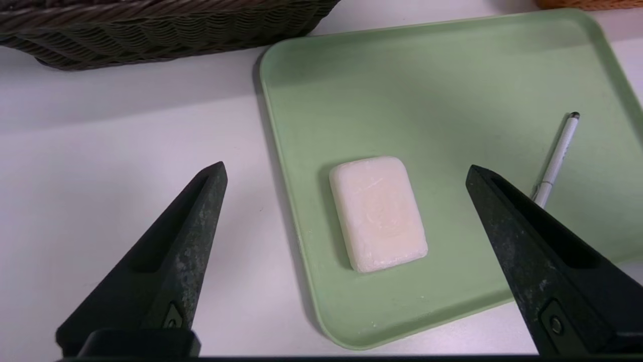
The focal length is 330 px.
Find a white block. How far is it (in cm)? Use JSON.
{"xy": [383, 229], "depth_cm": 24.5}
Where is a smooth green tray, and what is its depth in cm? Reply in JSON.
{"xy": [447, 96], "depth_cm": 31.9}
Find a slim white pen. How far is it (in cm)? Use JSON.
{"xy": [543, 190], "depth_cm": 29.7}
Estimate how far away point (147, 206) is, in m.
0.25
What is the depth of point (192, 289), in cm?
8.9
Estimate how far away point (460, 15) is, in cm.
35.4
